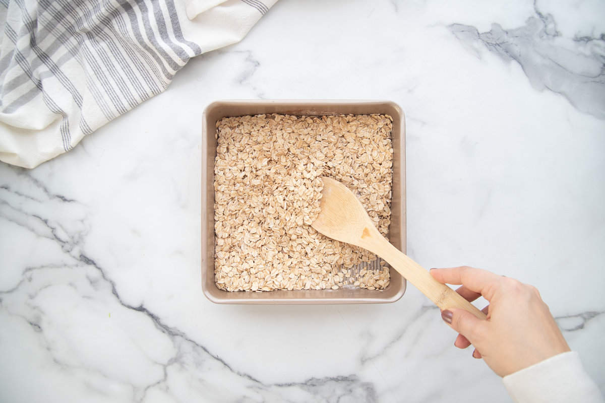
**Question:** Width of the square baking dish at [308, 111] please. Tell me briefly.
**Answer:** Around 239 mm, I'd say.

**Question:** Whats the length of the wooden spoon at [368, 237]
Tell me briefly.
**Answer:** close to 231 mm

